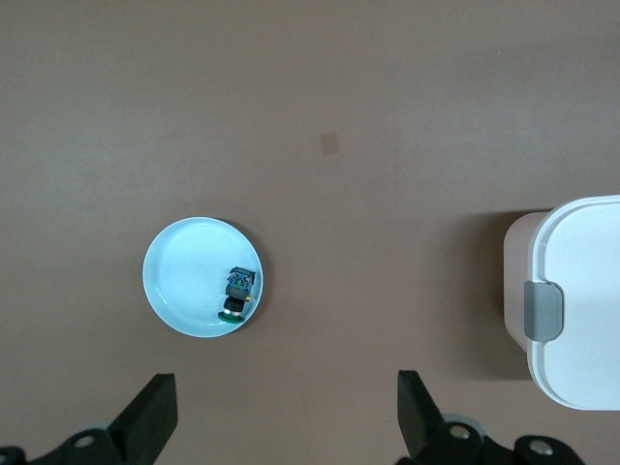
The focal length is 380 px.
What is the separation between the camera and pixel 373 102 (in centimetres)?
53.4

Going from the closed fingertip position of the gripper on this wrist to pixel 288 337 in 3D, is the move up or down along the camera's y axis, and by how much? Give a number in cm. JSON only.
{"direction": "down", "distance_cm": 9.4}

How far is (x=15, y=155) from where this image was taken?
57.7 centimetres

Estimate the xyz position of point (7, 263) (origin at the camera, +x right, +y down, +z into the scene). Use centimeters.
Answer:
(-49.1, 4.2, 59.8)

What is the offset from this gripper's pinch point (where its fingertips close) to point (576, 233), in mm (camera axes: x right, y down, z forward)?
(287, -65, 226)

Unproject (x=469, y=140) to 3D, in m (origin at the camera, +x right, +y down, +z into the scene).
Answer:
(0.222, -0.136, 0.530)

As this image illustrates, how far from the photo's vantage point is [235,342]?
23.10 inches

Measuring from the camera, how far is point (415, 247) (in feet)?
1.812

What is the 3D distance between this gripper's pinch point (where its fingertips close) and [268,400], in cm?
47.6

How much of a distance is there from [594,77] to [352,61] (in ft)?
1.089

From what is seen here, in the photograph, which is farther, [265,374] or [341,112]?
[265,374]

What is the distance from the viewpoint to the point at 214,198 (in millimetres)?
565

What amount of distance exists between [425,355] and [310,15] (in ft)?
1.718

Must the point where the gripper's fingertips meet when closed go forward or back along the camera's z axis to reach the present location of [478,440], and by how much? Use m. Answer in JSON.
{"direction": "back", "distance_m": 0.064}

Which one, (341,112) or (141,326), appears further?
(141,326)

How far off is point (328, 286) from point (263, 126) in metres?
0.255

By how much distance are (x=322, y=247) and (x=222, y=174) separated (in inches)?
7.25

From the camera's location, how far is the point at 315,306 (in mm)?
572

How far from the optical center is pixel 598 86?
0.511 meters

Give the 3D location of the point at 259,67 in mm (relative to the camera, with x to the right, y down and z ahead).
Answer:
(-78, -244, 539)

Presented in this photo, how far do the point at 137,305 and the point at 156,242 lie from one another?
113 millimetres

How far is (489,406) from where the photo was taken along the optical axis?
0.570 meters

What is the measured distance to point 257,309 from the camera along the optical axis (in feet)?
1.899

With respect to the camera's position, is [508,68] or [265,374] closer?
[508,68]

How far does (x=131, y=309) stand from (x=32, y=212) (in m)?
0.217
